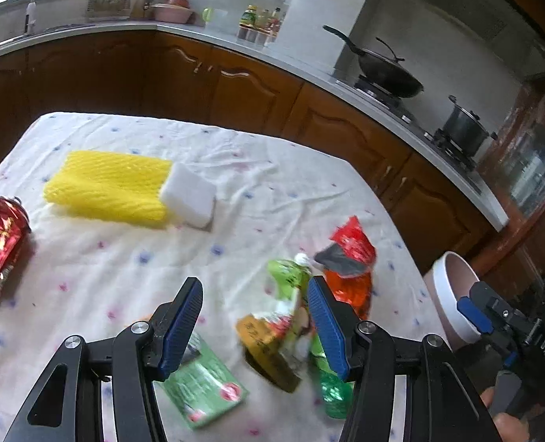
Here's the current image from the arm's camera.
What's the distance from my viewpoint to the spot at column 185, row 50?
The depth is 905 mm.
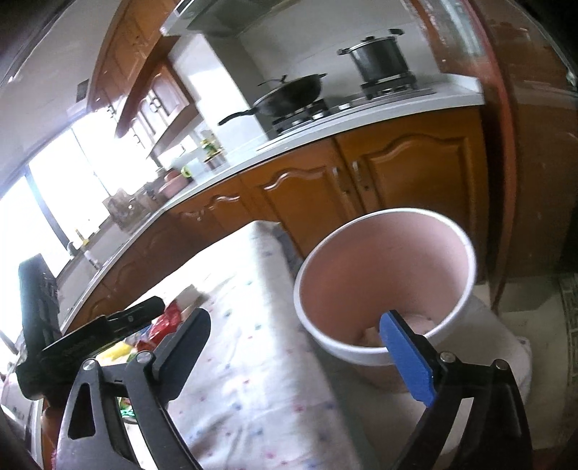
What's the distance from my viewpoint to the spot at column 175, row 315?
The depth is 317 mm.
